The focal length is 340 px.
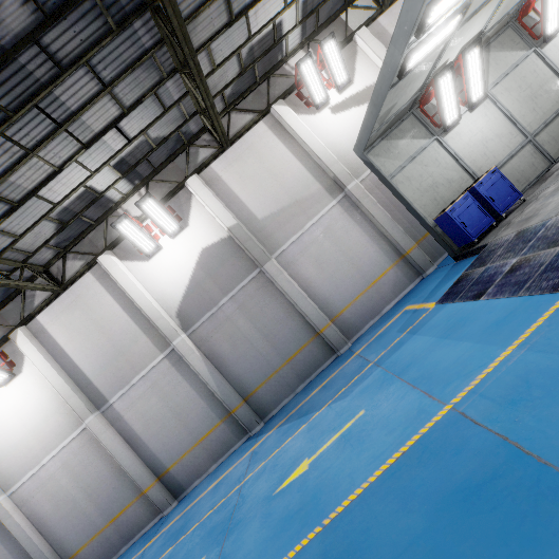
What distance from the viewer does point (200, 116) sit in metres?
12.0

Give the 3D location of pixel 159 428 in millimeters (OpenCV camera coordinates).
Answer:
(-4082, 5111, 11429)

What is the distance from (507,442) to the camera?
104 inches

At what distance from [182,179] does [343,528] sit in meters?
11.7

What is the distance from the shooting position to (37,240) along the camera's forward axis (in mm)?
11125

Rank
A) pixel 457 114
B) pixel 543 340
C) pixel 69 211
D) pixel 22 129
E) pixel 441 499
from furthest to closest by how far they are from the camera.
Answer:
pixel 69 211 → pixel 457 114 → pixel 22 129 → pixel 543 340 → pixel 441 499

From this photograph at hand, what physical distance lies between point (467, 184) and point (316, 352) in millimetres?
6961

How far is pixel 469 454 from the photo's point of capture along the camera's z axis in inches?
112

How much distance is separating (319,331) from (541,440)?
8.97 metres

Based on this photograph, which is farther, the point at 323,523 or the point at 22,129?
the point at 22,129

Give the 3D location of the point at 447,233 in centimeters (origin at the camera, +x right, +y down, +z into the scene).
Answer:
(471, -127, 932)

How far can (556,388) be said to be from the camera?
2.74 metres

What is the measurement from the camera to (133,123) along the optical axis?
10220 millimetres

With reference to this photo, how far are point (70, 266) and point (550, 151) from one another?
15.8 metres

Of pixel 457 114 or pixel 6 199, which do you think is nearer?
pixel 6 199

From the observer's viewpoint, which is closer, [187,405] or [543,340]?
[543,340]

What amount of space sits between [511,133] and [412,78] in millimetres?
4182

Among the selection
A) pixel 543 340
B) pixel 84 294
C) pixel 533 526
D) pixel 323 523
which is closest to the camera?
pixel 533 526

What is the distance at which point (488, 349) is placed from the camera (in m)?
4.16

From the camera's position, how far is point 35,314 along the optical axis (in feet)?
39.7

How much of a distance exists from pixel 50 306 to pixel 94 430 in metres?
4.51

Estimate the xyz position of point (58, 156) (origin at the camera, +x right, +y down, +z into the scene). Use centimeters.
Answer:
(-570, -313, 934)

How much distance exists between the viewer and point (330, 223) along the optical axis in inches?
471
